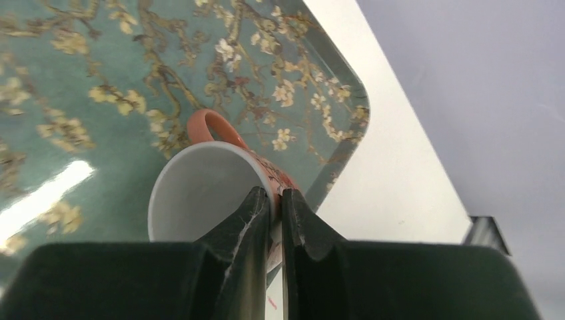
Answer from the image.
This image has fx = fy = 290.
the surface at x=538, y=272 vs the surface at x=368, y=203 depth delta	14.6 centimetres
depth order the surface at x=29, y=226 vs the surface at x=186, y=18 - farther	The surface at x=186, y=18
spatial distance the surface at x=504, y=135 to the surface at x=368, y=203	20.5 centimetres
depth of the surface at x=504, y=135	36.6 centimetres
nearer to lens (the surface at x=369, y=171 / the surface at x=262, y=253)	The surface at x=262, y=253
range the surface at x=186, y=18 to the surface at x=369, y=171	24.5 centimetres
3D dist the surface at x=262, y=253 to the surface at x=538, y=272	60.2 centimetres
